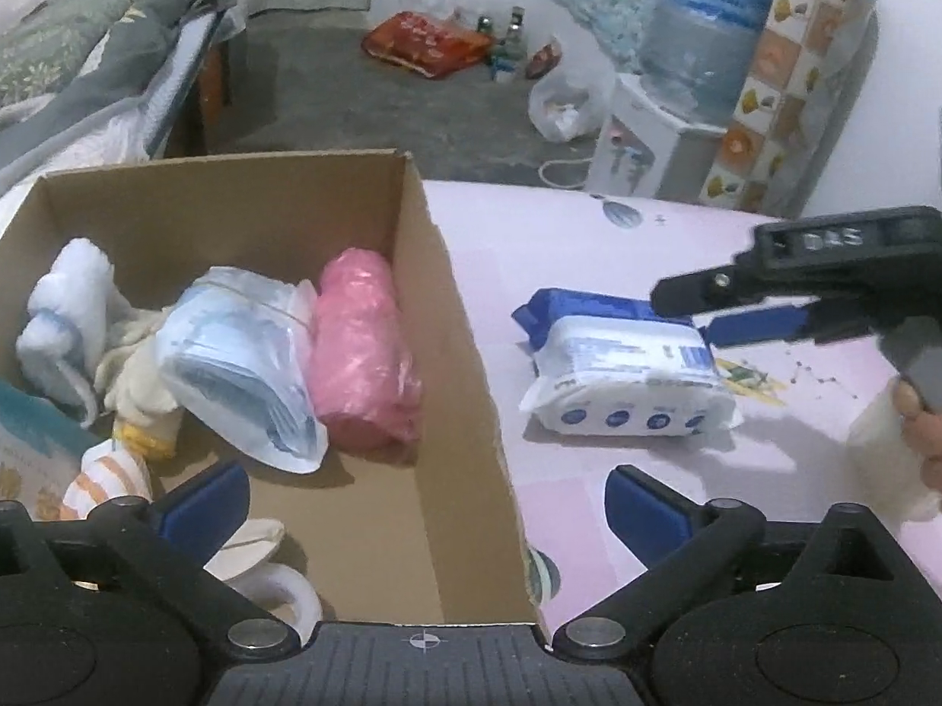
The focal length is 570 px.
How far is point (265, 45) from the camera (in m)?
1.95
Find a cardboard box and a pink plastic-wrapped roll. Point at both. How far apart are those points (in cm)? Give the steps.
Cardboard box: at (423, 542), depth ≈ 26.1 cm
Pink plastic-wrapped roll: at (364, 383), depth ≈ 26.8 cm
Difference in the image plane ≈ 8.1 cm
Depth difference = 26.8 - 26.1 = 0.7 cm
Total distance = sqrt(difference in the image plane^2 + depth difference^2) = sqrt(8.1^2 + 0.7^2) = 8.1 cm
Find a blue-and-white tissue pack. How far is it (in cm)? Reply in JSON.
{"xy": [622, 370], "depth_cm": 28.3}
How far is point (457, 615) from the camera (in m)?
0.21
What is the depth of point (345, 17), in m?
2.28
